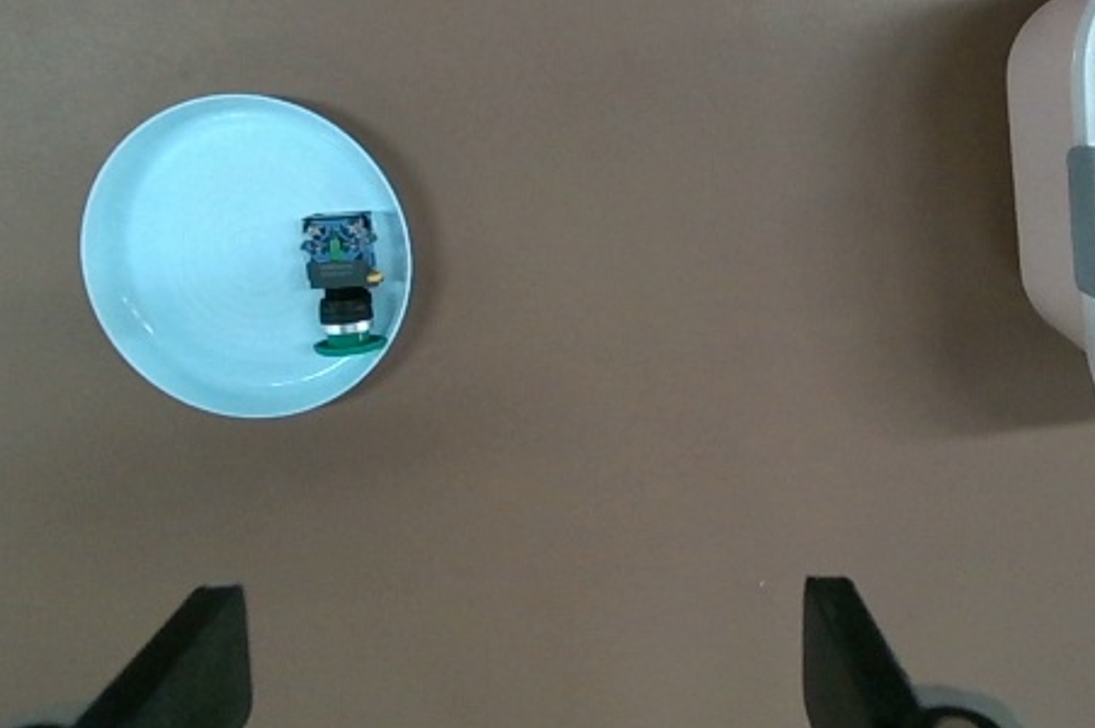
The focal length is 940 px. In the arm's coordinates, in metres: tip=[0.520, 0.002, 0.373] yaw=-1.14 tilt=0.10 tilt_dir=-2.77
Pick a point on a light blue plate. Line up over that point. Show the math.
Light blue plate: at (202, 297)
Spot straight below the gripper: (576, 224)
Gap right in the image ≈ -0.217 m
Gap up in the image ≈ -0.038 m
Image right, in the arm's axes = (cos(yaw), sin(yaw)) = (cos(-1.14), sin(-1.14)) = (0.418, -0.909)
Image up, in the arm's axes = (-sin(yaw), cos(yaw)) = (0.909, 0.418)
Move = gap right × image right + gap up × image up = -0.217 × (0.418, -0.909) + (-0.038) × (0.909, 0.418) = (-0.125, 0.181) m
Goal = tip + move = (0.520, 0.002) + (-0.125, 0.181) = (0.395, 0.183) m
Distance to move = √((-0.125)² + 0.181²) = 0.220 m
Lined up to begin with (within 0.02 m)? 0.220 ≥ 0.02, so no
